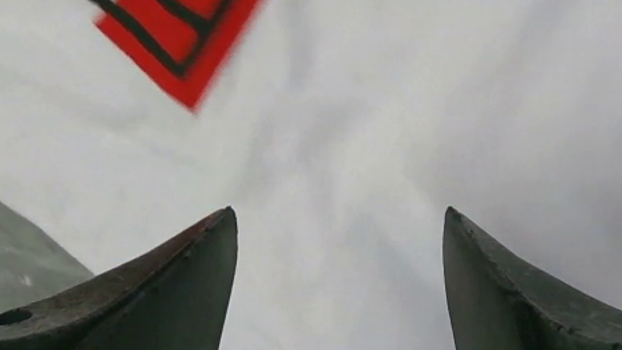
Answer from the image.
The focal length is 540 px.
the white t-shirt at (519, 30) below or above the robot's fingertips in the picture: above
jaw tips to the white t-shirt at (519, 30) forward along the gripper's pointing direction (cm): 8.8
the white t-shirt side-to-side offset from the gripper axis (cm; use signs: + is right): 6.7
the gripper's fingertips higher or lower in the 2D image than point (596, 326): higher
